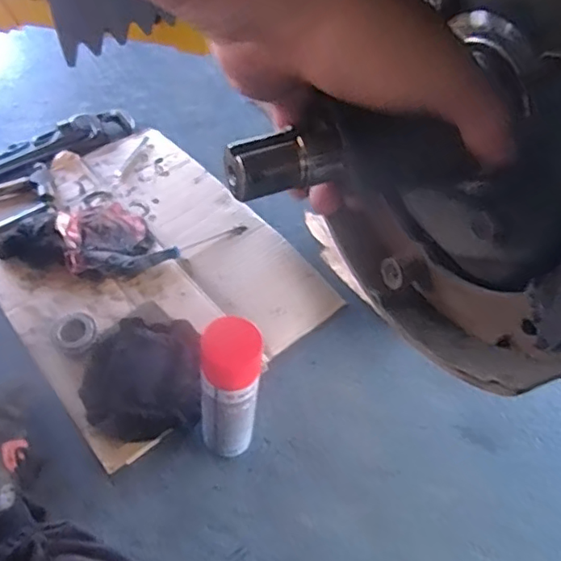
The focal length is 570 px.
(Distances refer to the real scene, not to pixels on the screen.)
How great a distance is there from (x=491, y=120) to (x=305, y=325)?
660 mm

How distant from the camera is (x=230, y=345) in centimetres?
58.8

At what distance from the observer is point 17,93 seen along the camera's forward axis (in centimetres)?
123.0

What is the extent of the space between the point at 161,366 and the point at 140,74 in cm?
76.1

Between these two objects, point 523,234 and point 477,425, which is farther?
point 477,425

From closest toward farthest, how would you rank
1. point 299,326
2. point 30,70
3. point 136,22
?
point 136,22 < point 299,326 < point 30,70

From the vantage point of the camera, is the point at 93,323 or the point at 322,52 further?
the point at 93,323

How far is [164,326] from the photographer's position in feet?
2.718

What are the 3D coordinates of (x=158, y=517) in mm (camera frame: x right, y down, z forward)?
(-153, 294, 711)

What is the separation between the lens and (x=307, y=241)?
0.990 metres

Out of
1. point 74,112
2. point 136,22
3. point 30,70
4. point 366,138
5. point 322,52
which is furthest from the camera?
point 30,70

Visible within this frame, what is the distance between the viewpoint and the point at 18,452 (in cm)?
66.9

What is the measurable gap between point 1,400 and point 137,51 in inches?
35.18

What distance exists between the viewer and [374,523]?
28.64 inches

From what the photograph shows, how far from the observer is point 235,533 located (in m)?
0.700

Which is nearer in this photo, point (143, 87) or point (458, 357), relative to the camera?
point (458, 357)

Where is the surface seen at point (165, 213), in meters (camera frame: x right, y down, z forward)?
(-0.207, -0.120, 0.993)

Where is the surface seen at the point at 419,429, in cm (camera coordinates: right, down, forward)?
(18.3, 19.8, 80.0)

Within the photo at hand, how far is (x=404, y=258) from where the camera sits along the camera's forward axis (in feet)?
1.218

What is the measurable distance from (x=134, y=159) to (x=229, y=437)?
1.964 feet

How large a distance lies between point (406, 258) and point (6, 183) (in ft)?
2.847

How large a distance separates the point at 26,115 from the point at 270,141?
109.2cm

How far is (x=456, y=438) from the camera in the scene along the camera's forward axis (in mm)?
795
